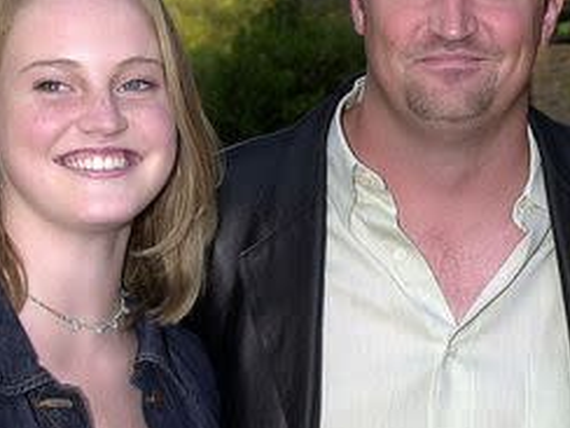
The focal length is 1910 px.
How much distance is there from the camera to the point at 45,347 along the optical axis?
10.0ft

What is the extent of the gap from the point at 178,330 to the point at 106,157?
506 millimetres

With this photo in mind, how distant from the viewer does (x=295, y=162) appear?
12.6 ft

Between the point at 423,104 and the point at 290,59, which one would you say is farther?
the point at 290,59

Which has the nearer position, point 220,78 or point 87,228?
point 87,228

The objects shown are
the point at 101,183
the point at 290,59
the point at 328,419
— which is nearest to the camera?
the point at 101,183

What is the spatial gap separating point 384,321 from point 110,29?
0.89 meters

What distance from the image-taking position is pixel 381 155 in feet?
12.6

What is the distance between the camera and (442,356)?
11.8ft

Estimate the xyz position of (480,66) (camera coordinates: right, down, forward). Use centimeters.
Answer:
(38, -29, 374)

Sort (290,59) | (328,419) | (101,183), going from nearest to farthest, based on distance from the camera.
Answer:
(101,183), (328,419), (290,59)

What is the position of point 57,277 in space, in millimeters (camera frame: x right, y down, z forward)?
(-363, 102, 3102)

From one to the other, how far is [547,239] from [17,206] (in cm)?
119

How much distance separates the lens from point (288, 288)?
3.69 meters

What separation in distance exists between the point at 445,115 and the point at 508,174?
0.23m

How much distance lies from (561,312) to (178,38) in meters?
0.98

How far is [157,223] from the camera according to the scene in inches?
136

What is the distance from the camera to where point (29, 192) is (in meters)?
3.04

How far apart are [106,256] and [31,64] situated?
13.3 inches

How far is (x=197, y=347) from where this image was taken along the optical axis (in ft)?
11.4

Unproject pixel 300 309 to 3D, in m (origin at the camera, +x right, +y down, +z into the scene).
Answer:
(0.03, 0.18, 3.66)

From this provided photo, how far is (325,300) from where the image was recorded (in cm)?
371

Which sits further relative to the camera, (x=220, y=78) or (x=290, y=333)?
(x=220, y=78)
